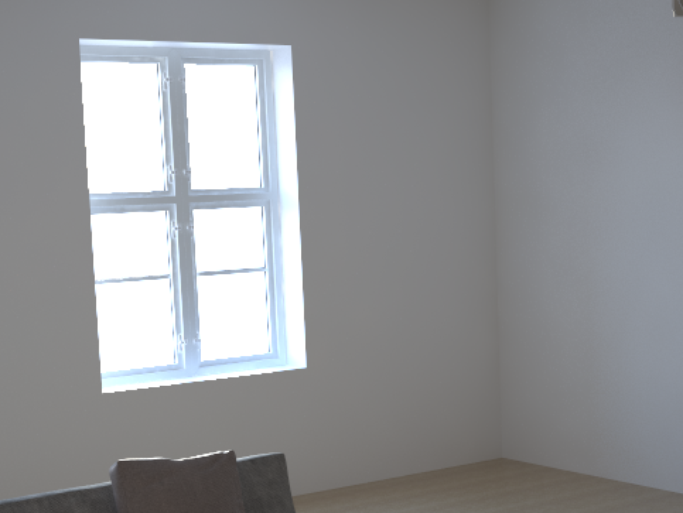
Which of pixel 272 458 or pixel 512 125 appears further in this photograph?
pixel 512 125

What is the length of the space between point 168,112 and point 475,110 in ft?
6.21

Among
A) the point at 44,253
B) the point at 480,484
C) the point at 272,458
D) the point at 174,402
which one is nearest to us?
the point at 272,458

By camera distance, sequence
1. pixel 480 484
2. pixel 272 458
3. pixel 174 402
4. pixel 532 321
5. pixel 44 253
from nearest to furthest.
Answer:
pixel 272 458
pixel 44 253
pixel 174 402
pixel 480 484
pixel 532 321

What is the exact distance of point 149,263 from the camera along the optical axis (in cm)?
650

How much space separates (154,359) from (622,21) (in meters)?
2.97

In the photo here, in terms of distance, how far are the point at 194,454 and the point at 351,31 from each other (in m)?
2.43

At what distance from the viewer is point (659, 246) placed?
6.51m

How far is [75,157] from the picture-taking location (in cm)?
600

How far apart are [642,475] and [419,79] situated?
2493 mm

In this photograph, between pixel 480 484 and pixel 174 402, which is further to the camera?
pixel 480 484

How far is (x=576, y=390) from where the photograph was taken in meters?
7.04

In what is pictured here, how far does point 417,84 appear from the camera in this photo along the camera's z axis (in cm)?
718

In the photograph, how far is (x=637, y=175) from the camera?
662 centimetres

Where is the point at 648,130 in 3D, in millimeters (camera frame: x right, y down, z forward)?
(1547, -629, 6544)

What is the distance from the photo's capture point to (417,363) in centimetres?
719

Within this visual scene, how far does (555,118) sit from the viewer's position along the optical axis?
7.08 metres

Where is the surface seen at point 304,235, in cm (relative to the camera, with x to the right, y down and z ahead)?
(-20, -11, 675)

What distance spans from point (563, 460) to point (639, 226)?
1432 mm

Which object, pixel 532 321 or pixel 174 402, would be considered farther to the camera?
pixel 532 321

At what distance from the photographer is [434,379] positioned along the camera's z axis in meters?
7.27

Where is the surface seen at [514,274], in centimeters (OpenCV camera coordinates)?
(100, 11, 741)

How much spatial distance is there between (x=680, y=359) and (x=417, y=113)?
6.54ft
